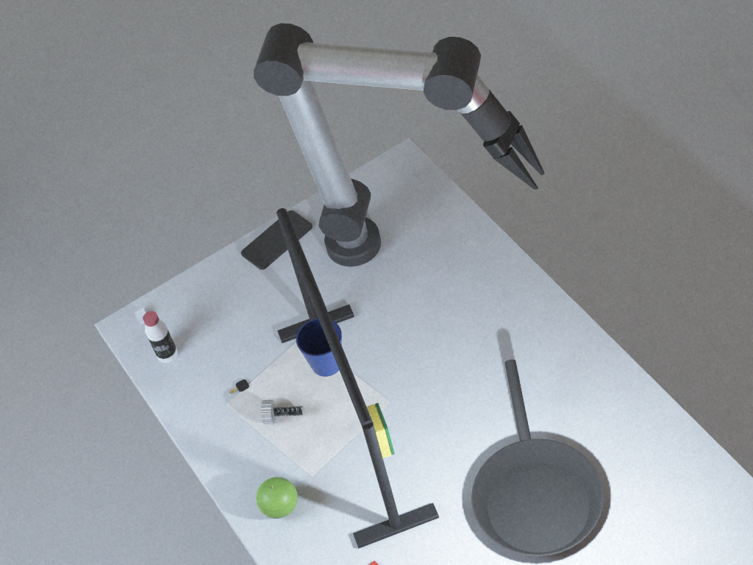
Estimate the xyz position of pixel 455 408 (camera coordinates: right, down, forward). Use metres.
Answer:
(0.155, 0.247, 2.695)

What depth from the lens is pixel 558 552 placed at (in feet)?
7.977

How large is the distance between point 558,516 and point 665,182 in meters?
1.606

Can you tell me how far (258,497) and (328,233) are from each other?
0.604m

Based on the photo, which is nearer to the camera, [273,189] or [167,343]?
[167,343]

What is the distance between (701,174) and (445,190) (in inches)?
44.67

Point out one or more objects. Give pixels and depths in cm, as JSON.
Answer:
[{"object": "key", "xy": [240, 386], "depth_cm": 279.4}, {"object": "phone", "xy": [273, 242], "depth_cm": 300.8}]

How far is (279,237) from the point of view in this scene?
3.014 metres

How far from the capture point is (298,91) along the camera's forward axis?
257.7 centimetres

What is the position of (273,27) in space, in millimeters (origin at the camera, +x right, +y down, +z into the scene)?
(-192, -474, 2559)

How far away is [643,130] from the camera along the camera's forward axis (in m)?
4.005

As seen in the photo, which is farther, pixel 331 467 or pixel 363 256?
pixel 363 256

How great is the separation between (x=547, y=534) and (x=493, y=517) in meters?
0.105

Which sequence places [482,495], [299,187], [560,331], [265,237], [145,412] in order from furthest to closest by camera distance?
1. [299,187]
2. [145,412]
3. [265,237]
4. [560,331]
5. [482,495]

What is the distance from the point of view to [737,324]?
3557 millimetres

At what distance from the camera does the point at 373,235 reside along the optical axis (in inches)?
115.90

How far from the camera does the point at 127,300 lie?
3897mm

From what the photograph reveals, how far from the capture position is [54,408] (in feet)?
12.161
